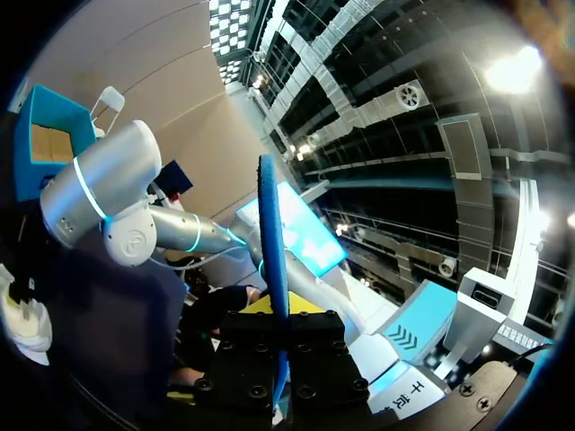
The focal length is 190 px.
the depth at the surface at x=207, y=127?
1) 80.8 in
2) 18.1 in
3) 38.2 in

1)

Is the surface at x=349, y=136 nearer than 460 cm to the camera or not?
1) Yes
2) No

2)

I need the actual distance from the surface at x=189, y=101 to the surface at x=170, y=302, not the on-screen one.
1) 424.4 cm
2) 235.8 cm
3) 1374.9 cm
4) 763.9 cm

2)

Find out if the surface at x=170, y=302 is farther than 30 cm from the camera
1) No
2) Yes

2)

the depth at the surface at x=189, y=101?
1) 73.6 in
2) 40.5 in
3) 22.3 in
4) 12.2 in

1)

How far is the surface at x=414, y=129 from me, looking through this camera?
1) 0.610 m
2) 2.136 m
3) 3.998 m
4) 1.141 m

3)

